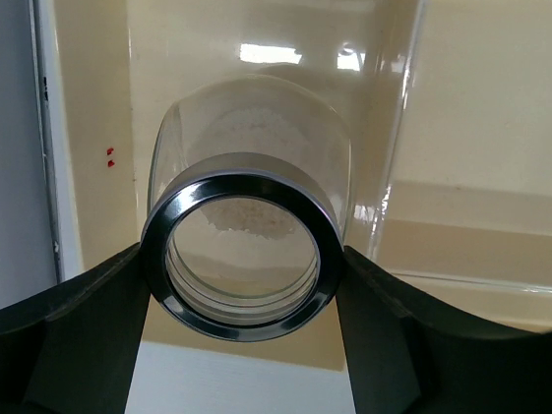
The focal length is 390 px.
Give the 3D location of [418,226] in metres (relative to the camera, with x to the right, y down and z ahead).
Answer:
(0.099, 0.014, 0.270)

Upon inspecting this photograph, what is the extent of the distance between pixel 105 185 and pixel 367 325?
0.190m

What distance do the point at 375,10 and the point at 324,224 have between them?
163mm

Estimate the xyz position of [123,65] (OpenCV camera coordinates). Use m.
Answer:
(-0.096, -0.090, 0.238)

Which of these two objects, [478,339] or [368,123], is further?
[368,123]

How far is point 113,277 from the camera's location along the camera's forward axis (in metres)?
0.108

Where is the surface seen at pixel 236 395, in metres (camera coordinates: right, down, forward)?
(-0.036, 0.173, 0.349)

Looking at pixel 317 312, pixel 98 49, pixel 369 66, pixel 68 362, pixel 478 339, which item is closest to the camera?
pixel 478 339

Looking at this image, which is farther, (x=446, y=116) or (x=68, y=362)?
(x=446, y=116)

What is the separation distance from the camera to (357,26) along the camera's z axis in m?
0.226

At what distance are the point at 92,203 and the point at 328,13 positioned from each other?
0.580ft

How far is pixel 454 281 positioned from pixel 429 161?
9.4cm

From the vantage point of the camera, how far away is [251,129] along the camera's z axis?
0.207 m

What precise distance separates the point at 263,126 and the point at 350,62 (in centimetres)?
7.3

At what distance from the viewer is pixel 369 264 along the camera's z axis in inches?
4.69

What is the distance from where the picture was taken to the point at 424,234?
0.893 feet

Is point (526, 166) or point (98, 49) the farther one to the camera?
point (526, 166)

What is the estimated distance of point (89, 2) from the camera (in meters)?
0.198

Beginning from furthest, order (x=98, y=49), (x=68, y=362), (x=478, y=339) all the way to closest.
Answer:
(x=98, y=49)
(x=68, y=362)
(x=478, y=339)

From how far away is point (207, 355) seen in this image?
33.4 cm

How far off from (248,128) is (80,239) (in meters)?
0.114

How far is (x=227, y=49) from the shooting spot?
23.6 centimetres

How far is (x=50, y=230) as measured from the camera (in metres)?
0.328
